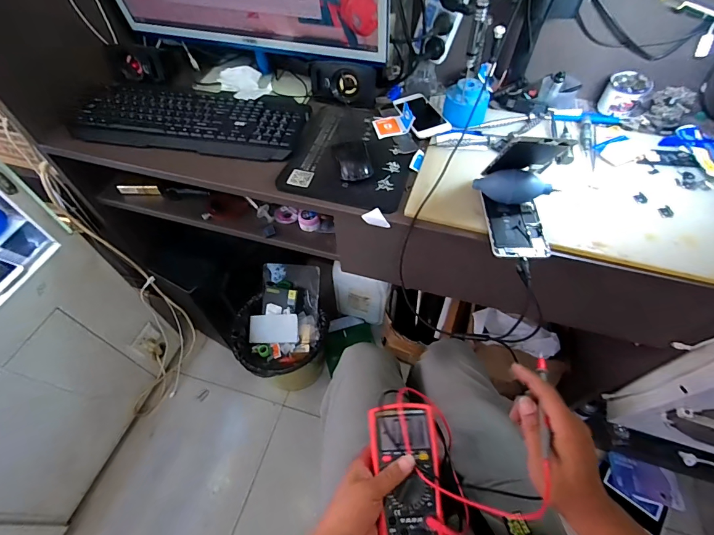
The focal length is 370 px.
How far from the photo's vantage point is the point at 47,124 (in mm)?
648

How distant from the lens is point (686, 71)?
61.3cm

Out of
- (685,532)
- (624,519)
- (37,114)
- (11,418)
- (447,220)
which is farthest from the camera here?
(685,532)

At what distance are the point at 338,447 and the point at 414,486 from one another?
6.57 inches

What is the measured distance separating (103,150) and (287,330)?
59.8cm

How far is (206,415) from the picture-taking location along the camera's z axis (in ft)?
3.703

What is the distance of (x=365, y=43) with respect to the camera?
0.656 metres

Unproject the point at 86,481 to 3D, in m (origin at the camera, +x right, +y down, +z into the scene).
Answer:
(-0.711, 0.561, 0.961)

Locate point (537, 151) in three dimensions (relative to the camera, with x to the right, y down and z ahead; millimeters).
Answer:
(250, -160, 507)

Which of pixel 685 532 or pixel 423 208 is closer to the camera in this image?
pixel 423 208

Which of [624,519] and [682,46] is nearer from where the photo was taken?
[624,519]

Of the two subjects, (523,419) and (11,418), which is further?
(11,418)

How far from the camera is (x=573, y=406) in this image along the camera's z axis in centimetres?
93.2

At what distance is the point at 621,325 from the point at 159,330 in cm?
114.1

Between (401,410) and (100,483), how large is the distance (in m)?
0.996

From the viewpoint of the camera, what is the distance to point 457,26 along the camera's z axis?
0.656 m

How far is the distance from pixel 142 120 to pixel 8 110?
0.197m

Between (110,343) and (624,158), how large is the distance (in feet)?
3.921

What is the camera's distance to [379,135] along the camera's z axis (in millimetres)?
670

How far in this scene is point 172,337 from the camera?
1157 millimetres

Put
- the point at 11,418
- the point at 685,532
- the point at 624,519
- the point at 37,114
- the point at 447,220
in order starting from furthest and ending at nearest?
the point at 685,532 → the point at 11,418 → the point at 37,114 → the point at 447,220 → the point at 624,519

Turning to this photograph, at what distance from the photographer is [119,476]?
3.326 feet

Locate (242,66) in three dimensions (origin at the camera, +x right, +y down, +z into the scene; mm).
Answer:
(-242, -426, 775)
